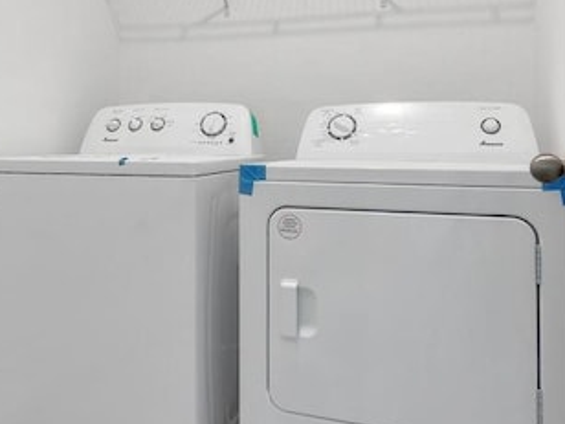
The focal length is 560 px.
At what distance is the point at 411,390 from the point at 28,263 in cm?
99

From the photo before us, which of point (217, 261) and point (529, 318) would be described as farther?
point (217, 261)

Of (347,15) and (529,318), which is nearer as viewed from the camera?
(529,318)

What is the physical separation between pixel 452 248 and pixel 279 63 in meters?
1.19

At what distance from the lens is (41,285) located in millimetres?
1424

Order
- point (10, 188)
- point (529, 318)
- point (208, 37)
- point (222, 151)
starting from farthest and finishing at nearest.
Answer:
point (208, 37) > point (222, 151) > point (10, 188) > point (529, 318)

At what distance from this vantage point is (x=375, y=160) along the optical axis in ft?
5.43

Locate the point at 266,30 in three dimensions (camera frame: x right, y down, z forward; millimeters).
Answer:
(-66, -693, 2143)

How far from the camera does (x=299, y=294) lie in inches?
50.8

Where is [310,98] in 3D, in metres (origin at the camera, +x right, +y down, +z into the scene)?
(0.10, -0.42, 2.11)

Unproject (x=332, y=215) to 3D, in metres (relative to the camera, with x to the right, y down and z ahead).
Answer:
(0.11, 0.01, 1.26)

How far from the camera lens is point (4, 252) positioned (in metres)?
1.44

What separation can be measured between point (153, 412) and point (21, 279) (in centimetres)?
49

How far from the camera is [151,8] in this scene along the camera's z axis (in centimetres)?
225

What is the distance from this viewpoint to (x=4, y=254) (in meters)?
1.44

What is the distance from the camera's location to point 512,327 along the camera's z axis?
46.2 inches

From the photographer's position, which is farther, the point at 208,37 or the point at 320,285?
the point at 208,37

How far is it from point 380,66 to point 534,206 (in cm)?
103

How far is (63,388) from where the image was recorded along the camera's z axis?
1418mm

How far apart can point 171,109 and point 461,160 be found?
0.94m

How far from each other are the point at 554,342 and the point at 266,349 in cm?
59

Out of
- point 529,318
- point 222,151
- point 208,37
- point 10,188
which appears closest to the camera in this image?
point 529,318

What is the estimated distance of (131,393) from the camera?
1.38 m
